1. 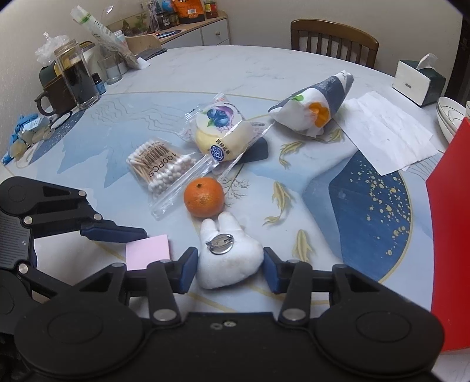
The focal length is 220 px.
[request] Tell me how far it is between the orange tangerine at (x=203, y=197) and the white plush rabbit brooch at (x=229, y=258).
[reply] 6.7 centimeters
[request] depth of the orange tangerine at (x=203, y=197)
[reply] 18.4 centimeters
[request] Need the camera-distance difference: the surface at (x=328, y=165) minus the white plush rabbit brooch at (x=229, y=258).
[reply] 9.8 centimeters
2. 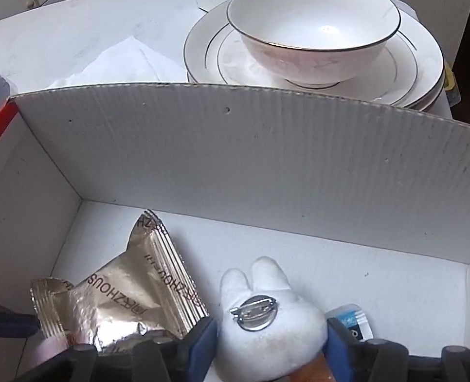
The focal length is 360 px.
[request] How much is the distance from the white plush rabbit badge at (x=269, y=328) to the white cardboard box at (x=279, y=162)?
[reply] 7.9 centimeters
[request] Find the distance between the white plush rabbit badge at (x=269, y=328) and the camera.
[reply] 12.7 centimeters
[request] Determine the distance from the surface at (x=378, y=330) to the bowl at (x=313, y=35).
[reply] 20.8 centimeters
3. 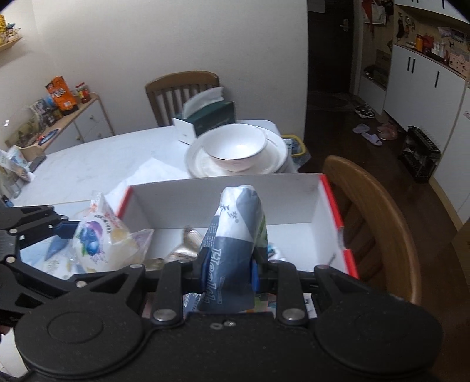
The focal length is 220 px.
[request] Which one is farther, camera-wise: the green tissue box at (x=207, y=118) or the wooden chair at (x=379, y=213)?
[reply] the green tissue box
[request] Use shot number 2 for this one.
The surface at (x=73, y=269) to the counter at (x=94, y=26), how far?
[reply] 37.0 centimeters
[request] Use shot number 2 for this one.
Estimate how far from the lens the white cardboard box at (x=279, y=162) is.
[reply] 17.2 centimeters
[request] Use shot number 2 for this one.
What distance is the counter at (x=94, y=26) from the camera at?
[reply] 44.8 centimeters
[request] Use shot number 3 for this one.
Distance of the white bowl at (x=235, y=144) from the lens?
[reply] 41.7 centimeters
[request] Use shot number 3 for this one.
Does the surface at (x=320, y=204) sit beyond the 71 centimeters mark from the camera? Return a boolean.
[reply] false
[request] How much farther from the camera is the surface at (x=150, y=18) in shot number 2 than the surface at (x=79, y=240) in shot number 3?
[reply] 26.9 centimeters
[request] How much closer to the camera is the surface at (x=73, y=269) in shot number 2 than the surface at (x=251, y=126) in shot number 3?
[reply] 17.7 centimeters
